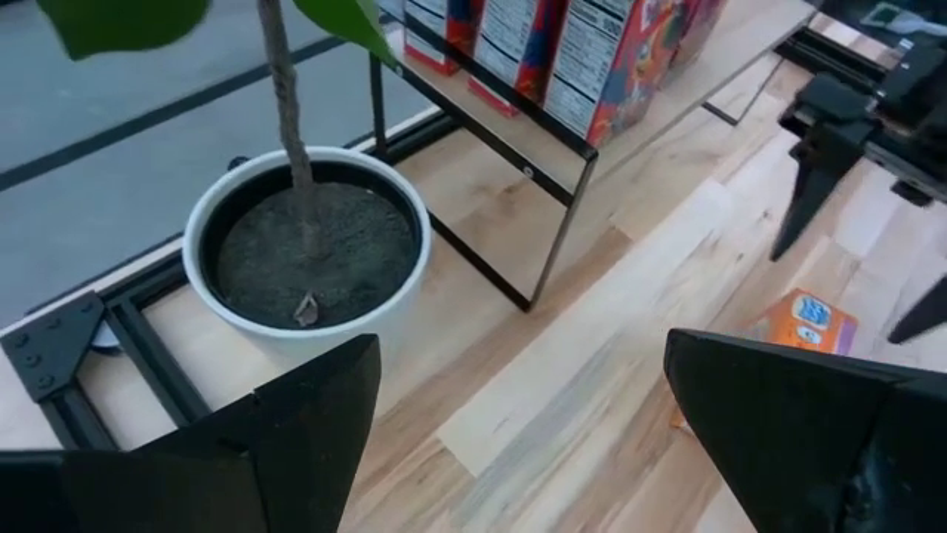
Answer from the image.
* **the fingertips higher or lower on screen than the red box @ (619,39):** lower
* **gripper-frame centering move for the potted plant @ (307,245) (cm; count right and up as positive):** [-10.8, -2.4]
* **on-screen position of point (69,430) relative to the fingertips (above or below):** below
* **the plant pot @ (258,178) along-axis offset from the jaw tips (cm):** 19.7
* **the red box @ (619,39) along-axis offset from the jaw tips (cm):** 17.7
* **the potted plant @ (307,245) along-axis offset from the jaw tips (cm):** 16.4
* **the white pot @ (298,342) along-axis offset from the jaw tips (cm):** 11.4
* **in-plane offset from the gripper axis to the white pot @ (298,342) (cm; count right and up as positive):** [-9.9, -5.9]
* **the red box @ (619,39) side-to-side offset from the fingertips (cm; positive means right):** +6.3
